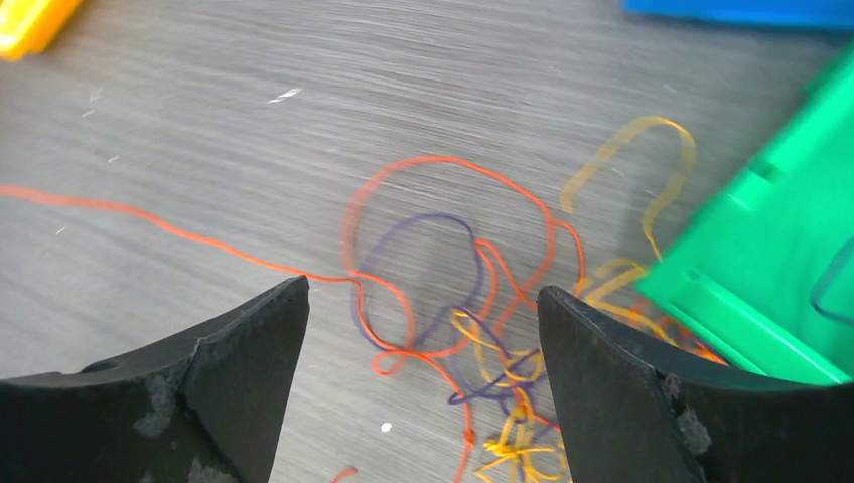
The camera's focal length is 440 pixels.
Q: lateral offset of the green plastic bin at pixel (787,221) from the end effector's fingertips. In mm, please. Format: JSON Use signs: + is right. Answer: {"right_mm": 190}
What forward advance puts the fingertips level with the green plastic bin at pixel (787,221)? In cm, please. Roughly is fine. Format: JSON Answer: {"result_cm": 7}
